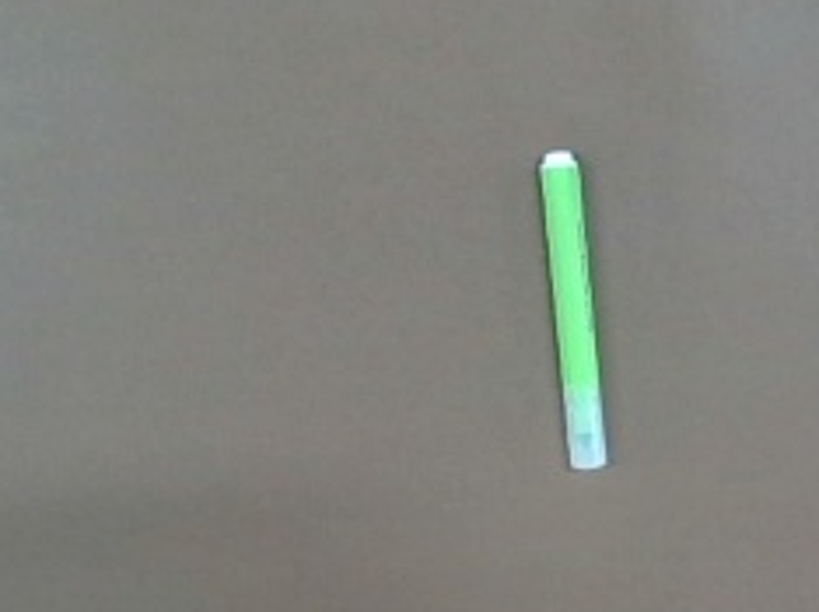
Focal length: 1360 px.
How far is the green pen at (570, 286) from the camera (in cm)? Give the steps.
Physical size ≈ 13.5 cm
Opposite edges: (558, 151), (588, 471)
Size in the image = sqrt((588 - 558)^2 + (471 - 151)^2) = 321 px
Distance from the camera = focal length * physical size / size in the image = 1360 * 13.5 / 321 = 57.2 cm
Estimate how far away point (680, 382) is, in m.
0.578
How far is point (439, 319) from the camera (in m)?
0.574
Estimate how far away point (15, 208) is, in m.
0.568
